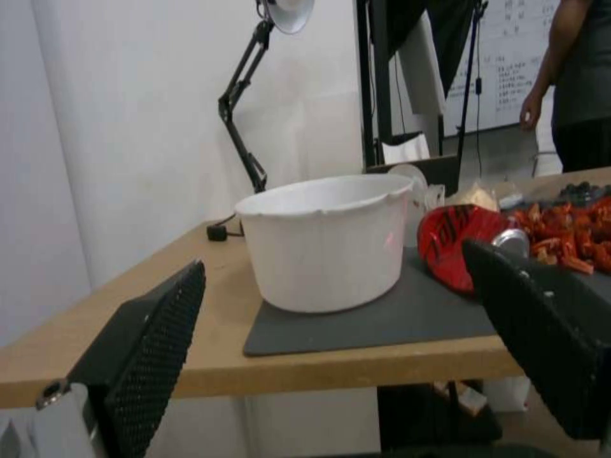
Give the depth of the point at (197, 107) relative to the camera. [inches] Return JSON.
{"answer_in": 35.1}

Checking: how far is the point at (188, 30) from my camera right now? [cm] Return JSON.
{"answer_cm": 85.9}

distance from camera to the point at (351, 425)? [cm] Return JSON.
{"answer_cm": 101.7}

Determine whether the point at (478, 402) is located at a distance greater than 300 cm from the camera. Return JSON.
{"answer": false}

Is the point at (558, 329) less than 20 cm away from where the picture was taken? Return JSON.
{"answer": true}

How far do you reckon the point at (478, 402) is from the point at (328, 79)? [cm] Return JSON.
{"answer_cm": 99.9}

